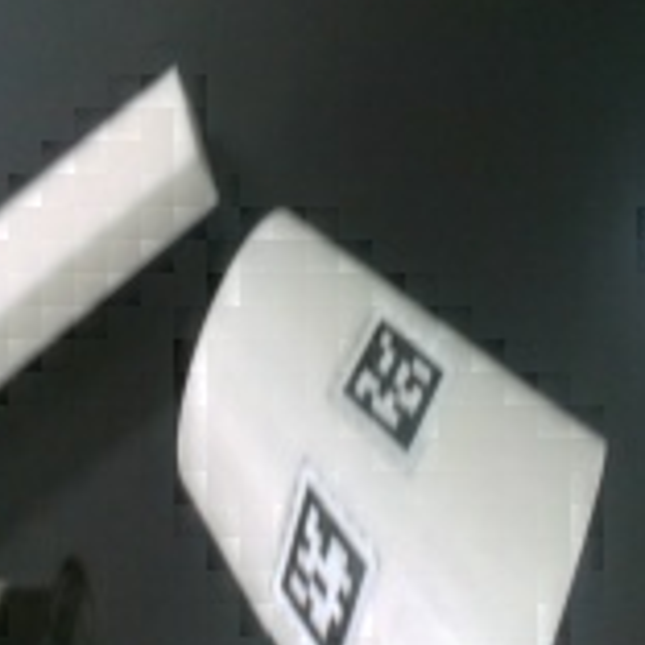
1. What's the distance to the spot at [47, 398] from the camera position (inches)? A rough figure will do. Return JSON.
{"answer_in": 10}
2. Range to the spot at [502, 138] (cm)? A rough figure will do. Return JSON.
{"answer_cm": 25}
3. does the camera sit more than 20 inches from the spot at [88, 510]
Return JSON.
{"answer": false}
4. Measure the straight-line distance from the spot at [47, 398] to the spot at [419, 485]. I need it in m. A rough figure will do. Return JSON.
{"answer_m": 0.16}
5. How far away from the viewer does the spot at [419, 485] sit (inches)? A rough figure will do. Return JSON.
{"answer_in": 6}
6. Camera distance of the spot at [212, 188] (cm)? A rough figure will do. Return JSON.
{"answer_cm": 25}
